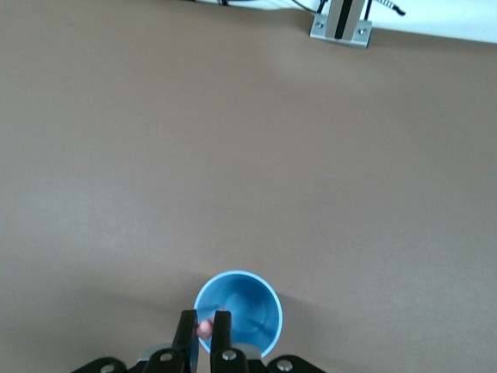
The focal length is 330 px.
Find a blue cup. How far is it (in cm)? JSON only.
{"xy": [239, 292], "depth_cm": 34.2}
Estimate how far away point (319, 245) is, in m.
0.399
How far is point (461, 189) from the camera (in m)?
0.396
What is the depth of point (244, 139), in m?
0.447
